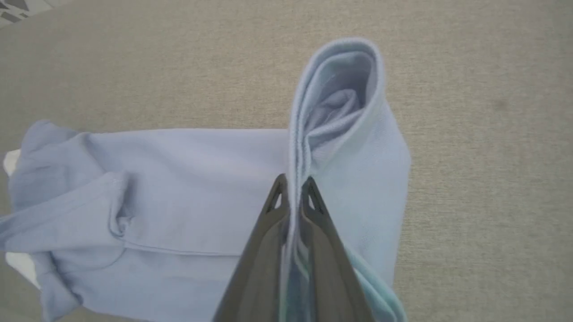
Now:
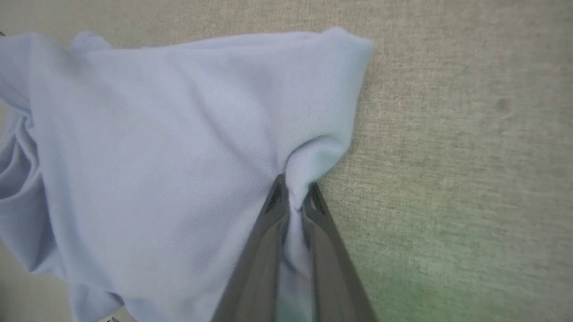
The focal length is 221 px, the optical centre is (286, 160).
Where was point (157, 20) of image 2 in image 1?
[107, 119]
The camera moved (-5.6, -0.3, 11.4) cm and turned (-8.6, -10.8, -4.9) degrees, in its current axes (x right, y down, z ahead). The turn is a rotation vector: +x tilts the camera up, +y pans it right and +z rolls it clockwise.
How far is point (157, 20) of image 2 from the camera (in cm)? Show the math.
Same point in image 1: (107, 119)
Lens distortion: small
Corrected for the turn = (107, 119) rotated by (8.6, 10.8, 4.9) degrees = (167, 78)
Disparity in y = 78 - 20 = 58 px
Pixels from centre = 78 - 160 = -82 px
Depth = (focal length * move down - pixels from centre * move ahead) / disparity = (221 * (-0.3) - (-82) * 11.4) / 58 = (-66.3 - (-934.8)) / 58 = 868.5 / 58 = 15.0 cm
